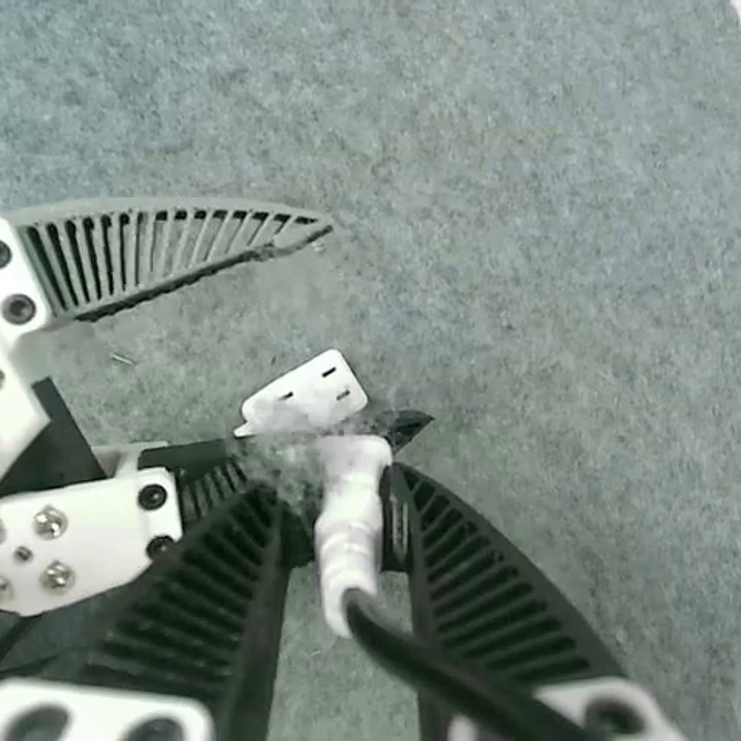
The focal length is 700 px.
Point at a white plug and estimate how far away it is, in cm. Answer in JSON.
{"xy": [354, 459], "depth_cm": 13.3}
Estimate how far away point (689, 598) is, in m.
0.335
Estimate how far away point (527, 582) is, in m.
0.099
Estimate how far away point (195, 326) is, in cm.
31.4
